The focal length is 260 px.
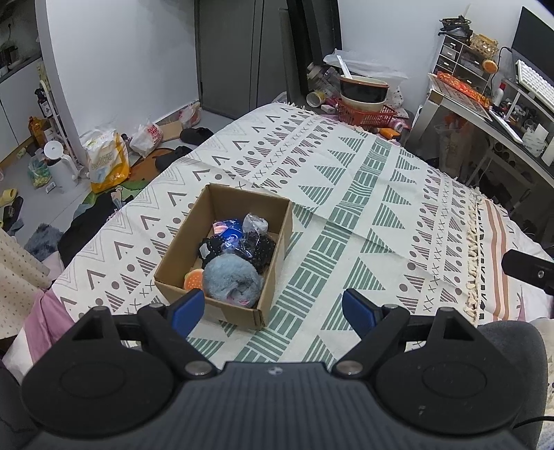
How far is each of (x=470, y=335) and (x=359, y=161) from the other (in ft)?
2.016

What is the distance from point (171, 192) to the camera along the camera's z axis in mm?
526

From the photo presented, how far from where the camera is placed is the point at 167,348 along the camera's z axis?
67 millimetres

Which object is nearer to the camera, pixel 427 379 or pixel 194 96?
pixel 427 379

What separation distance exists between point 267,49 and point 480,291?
4.536 ft

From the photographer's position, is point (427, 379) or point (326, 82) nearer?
point (427, 379)

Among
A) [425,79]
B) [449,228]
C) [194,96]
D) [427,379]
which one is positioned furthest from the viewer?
[194,96]

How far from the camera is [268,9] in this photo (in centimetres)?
93.5

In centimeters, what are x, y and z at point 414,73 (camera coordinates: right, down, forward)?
(59.3, -66.9, 82.6)

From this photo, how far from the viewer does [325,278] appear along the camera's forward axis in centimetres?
42.1

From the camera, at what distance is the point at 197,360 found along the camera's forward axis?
6.2 cm

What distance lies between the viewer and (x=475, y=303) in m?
0.380

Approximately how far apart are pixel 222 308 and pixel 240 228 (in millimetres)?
176

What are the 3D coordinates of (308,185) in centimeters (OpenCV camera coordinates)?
(7.5, -10.1, 56.4)

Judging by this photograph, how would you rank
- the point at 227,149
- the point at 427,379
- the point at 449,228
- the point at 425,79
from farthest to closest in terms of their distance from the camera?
the point at 425,79, the point at 227,149, the point at 449,228, the point at 427,379

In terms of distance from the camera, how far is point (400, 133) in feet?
2.443

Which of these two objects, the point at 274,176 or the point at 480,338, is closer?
the point at 480,338

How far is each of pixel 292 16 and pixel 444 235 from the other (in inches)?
32.52

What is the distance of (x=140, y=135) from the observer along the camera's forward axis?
1.211 metres

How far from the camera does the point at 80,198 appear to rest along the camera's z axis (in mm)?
1072

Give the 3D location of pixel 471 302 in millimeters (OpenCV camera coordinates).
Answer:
(387, 140, 383)

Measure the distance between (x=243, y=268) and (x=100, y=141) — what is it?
1096mm

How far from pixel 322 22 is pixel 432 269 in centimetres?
90.7
